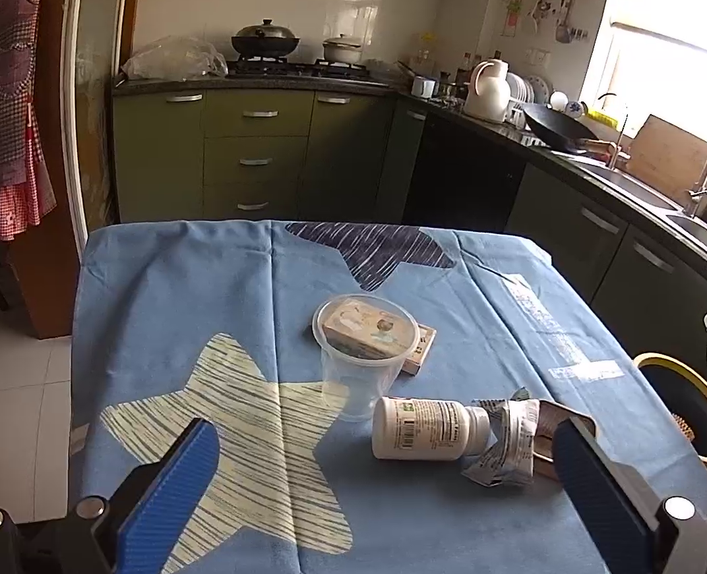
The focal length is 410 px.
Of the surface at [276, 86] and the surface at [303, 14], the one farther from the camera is the surface at [303, 14].
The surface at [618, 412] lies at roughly 35 cm from the camera.
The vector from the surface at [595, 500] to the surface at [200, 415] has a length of 29 cm.
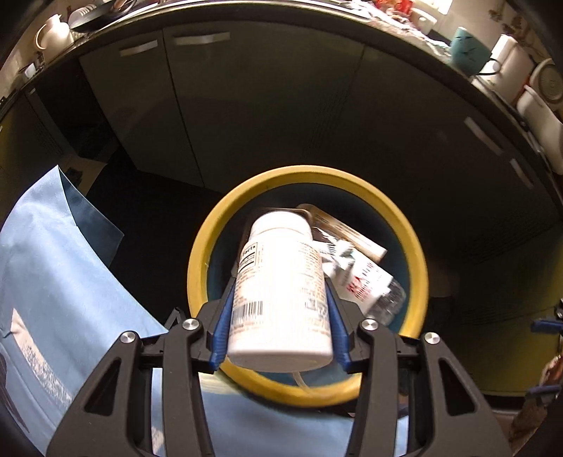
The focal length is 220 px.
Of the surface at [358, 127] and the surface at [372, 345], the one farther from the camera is the surface at [358, 127].
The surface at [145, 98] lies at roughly 44 cm from the camera.
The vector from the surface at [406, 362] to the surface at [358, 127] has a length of 45 cm.
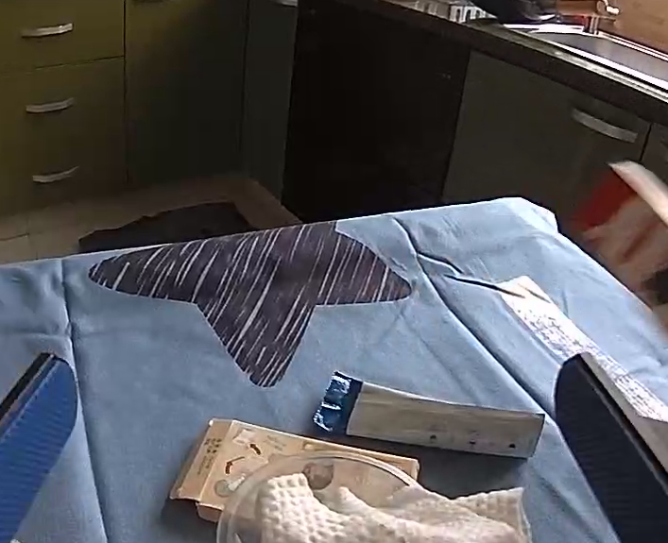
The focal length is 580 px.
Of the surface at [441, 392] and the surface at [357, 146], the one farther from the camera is the surface at [357, 146].
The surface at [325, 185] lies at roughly 159 cm from the camera.
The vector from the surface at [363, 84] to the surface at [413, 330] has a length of 105 cm.
